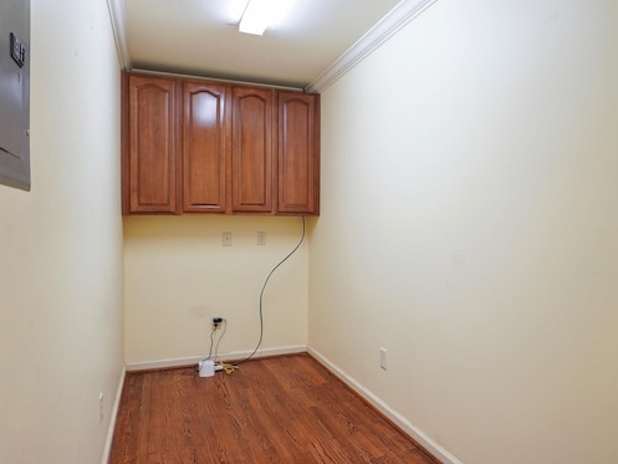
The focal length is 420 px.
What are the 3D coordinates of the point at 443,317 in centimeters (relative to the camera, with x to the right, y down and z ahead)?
(67, 43, 204)

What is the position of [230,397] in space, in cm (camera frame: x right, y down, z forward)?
(-53, 113, 290)

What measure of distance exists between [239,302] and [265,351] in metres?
0.50

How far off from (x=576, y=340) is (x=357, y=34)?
214cm

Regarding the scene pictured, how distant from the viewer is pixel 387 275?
8.32ft

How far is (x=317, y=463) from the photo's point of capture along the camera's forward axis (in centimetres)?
210

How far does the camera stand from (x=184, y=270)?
3.53m

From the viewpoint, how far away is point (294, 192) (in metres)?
3.55

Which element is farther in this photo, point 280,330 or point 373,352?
point 280,330

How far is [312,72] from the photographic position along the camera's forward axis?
131 inches

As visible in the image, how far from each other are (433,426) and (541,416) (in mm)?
710

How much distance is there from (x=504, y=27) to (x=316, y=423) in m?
2.27

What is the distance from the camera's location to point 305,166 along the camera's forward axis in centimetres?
357

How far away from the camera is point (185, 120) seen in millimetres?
3276

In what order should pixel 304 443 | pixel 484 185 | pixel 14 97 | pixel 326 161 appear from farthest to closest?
pixel 326 161 → pixel 304 443 → pixel 484 185 → pixel 14 97

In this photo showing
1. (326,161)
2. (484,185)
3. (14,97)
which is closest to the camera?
(14,97)

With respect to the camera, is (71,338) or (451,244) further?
(451,244)

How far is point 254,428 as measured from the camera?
246cm

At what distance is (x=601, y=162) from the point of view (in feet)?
4.26

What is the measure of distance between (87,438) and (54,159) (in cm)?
103

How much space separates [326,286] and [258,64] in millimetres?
1827

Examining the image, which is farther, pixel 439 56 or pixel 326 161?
pixel 326 161

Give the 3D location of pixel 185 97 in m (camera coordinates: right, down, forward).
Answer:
(-0.94, -1.04, 3.27)
